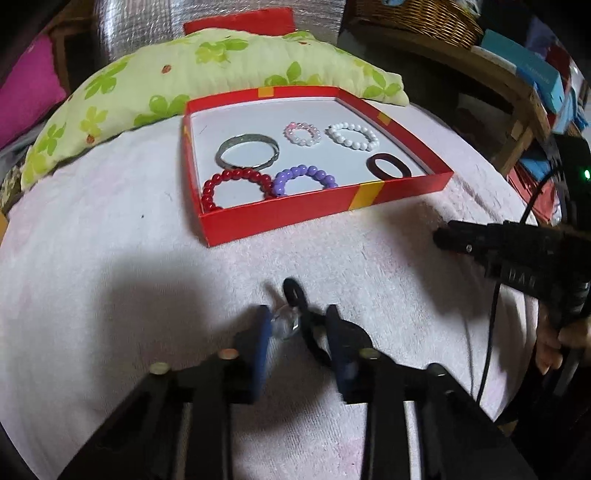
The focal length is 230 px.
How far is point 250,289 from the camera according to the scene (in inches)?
5.40

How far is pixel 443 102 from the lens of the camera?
616mm

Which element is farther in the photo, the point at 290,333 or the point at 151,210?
the point at 151,210

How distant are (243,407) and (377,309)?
10.1cm

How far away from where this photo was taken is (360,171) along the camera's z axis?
0.691 feet

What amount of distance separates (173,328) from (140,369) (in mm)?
36

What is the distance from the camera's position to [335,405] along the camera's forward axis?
10.5cm

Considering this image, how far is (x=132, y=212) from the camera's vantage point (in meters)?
0.164

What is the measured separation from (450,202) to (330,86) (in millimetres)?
282

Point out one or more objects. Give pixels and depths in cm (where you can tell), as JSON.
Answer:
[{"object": "red tray", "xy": [295, 218], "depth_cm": 16.1}, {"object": "black hair tie", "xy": [295, 295]}, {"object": "wicker basket", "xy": [413, 18]}, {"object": "clear ring", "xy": [283, 325]}]

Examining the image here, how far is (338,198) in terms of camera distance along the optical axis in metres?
0.160

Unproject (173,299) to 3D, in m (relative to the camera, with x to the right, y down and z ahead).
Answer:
(-0.077, 0.029, 0.127)

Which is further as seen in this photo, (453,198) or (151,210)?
(453,198)

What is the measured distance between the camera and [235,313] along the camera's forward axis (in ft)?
0.420

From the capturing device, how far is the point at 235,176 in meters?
0.183

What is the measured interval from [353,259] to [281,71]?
357mm

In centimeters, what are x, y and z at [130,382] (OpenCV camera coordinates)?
(-10.0, 7.8, 9.3)

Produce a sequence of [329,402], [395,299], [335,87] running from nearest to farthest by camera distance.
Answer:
[329,402] < [395,299] < [335,87]
